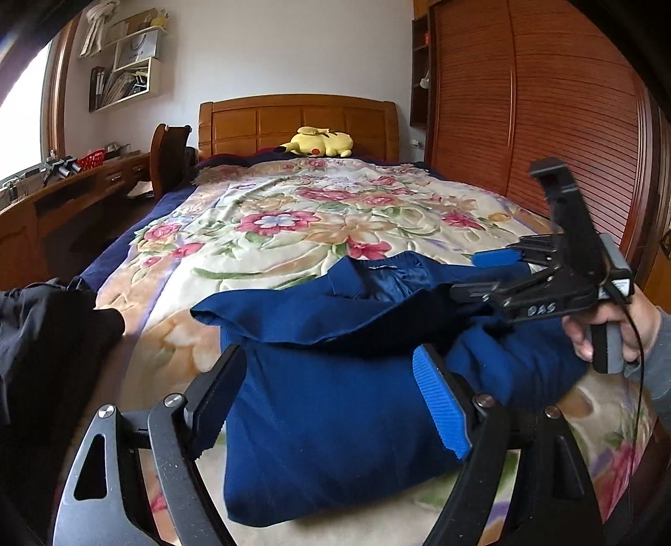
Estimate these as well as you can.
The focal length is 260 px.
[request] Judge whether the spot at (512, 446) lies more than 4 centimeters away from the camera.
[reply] Yes
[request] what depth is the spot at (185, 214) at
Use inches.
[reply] Roughly 25.2 inches.
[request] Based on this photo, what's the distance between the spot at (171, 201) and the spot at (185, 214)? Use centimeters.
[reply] Best guess: 21.7 centimeters.
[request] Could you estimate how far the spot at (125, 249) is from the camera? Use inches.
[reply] It's about 17.5 inches away.
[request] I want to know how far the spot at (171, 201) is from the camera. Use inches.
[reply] 30.1 inches or so.
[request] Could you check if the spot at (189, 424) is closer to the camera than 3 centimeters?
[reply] No
